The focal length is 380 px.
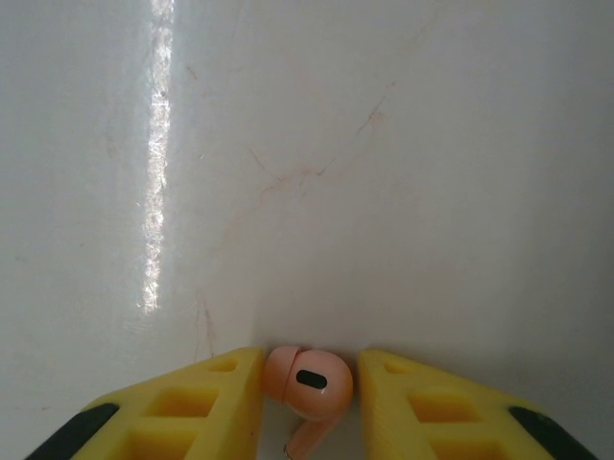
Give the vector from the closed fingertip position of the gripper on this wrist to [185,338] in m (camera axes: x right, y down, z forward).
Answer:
(-0.033, -0.005, 0.006)

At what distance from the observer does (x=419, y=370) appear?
0.077m

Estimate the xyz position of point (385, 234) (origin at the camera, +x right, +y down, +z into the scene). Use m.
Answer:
(0.019, 0.001, 0.089)

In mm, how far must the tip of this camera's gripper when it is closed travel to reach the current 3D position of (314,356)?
8

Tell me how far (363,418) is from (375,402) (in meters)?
0.019

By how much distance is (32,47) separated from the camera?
92 millimetres

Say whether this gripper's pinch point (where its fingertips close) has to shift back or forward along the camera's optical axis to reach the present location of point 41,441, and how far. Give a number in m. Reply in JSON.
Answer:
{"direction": "forward", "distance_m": 0.018}

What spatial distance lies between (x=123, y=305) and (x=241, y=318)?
33 mm

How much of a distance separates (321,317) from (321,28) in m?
0.068

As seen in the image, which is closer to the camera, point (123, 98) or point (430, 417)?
point (430, 417)

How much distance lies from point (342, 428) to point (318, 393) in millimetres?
23

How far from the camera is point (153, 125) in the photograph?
9.2 cm

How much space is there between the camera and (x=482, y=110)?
0.268 ft

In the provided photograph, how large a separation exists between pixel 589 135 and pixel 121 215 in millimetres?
111

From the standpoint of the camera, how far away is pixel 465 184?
85mm

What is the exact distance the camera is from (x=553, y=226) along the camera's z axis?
84 millimetres

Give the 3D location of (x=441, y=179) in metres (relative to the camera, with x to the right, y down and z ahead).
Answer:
(0.031, -0.011, 0.085)

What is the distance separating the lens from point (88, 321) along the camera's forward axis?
0.337 ft

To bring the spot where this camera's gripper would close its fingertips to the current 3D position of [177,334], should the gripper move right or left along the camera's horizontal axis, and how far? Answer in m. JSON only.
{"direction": "left", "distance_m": 0.035}

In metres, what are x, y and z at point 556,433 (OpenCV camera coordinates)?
(0.038, 0.030, 0.056)

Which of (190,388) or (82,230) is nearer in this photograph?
(190,388)

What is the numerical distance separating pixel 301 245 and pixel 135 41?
63 millimetres

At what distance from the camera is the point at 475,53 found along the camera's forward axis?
0.080 m

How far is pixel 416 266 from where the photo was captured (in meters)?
0.089
